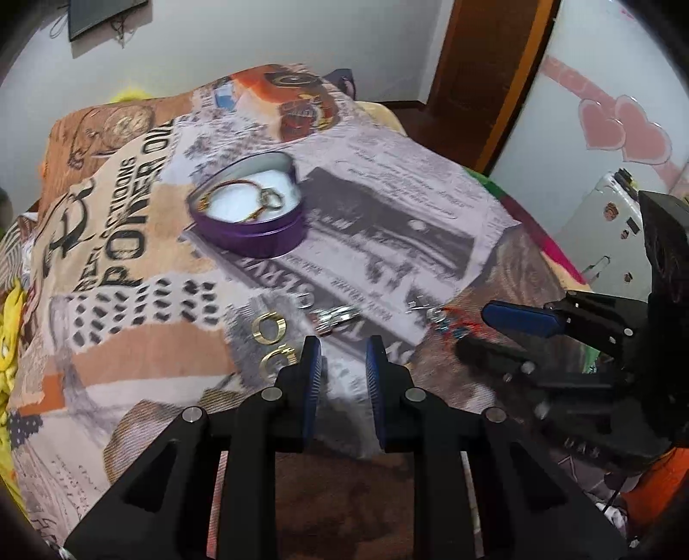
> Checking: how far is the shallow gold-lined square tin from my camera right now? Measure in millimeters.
I can't tell, because I don't see any shallow gold-lined square tin.
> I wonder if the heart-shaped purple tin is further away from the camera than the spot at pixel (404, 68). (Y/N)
N
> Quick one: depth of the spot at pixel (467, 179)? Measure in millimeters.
Roughly 279 millimetres.
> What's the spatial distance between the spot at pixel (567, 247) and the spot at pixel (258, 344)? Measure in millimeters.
Best guess: 939 millimetres.
